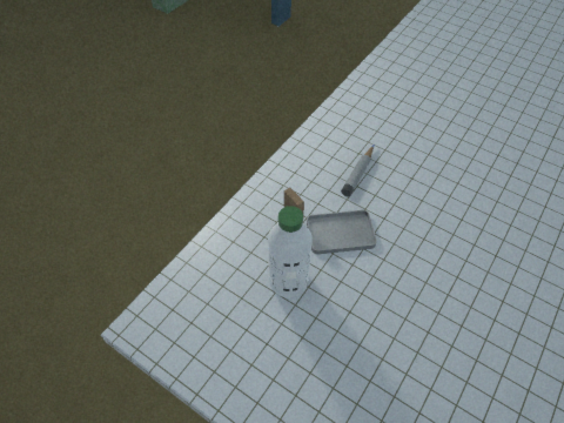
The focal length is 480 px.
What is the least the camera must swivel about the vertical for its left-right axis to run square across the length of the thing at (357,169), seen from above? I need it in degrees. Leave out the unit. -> 28
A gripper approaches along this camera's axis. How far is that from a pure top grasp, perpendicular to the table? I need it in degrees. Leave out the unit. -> 37
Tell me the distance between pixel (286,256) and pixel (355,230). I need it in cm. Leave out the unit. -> 19.1
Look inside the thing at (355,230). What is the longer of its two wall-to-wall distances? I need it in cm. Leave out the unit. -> 9.6
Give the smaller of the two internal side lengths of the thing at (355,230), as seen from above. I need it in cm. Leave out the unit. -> 6.4
